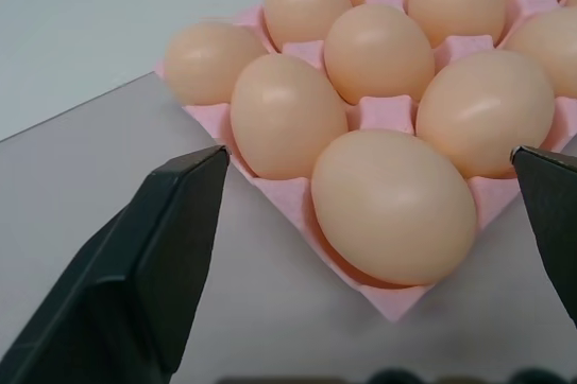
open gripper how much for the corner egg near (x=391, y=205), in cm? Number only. 5
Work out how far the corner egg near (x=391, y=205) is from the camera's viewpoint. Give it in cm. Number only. 10
